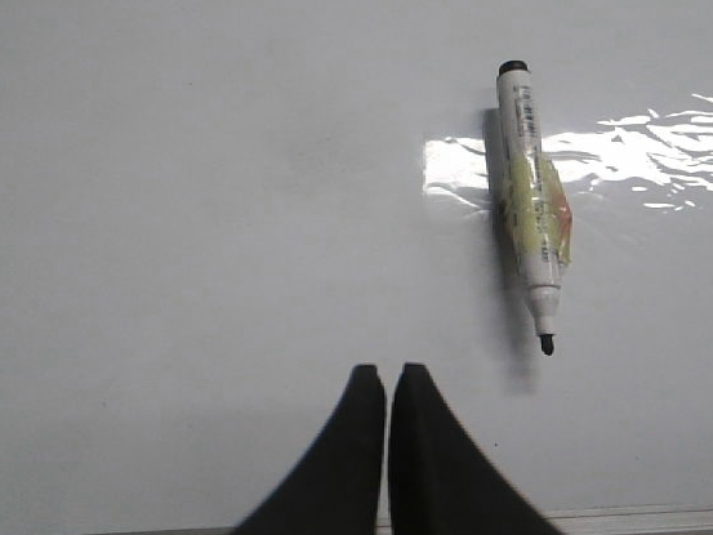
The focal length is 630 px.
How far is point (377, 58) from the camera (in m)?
0.315
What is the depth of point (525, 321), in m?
0.267
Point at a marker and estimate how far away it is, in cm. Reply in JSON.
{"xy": [533, 200], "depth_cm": 25.6}
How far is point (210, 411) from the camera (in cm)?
25.0
